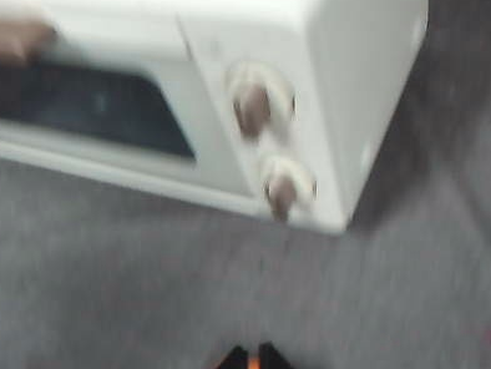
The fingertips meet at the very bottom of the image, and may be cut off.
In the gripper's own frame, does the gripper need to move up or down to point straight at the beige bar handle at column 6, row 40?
up
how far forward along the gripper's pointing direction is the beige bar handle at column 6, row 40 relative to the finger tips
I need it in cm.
20.3 cm
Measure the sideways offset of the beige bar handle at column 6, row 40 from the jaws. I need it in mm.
left by 126 mm
